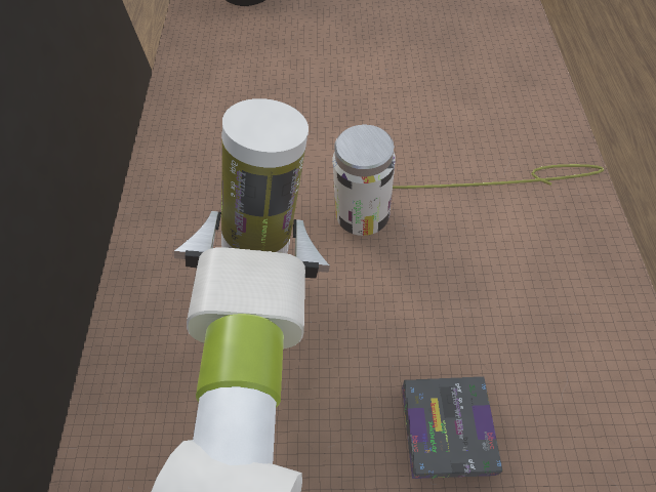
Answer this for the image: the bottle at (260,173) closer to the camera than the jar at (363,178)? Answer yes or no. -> Yes
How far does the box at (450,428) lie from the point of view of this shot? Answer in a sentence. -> Relative to the camera, the box at (450,428) sits at a depth of 16.9 inches.
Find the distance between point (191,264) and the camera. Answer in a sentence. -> Relative to the camera, point (191,264) sits at a depth of 16.5 inches.
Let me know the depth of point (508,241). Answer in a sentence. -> In this image, the depth of point (508,241) is roughly 21.8 inches.
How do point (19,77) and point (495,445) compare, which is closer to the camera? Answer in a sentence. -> Looking at point (19,77) and point (495,445), the camera sits closer to point (495,445).
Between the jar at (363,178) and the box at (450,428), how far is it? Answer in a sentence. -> As the crow flies, the box at (450,428) to the jar at (363,178) is 9.3 inches.
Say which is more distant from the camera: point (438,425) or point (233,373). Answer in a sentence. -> In terms of distance to the camera, between point (438,425) and point (233,373) the larger belongs to point (438,425).
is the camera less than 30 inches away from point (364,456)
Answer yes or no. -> Yes
